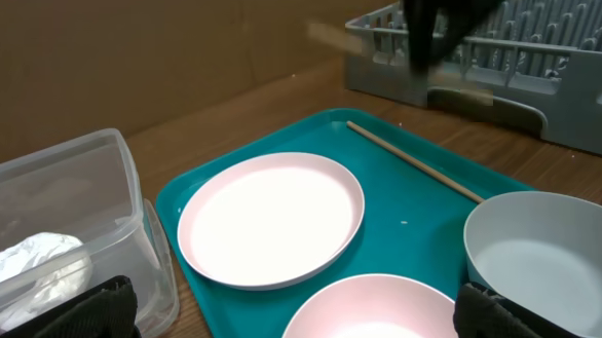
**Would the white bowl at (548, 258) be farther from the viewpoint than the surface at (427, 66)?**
no

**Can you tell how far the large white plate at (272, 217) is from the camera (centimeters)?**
Looks like 34.5 cm.

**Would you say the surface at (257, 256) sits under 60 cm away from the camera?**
yes

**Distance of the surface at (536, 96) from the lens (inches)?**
15.1 in.

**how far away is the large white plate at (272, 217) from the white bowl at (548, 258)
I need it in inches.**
~9.5 in

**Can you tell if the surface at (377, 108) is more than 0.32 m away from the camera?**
yes

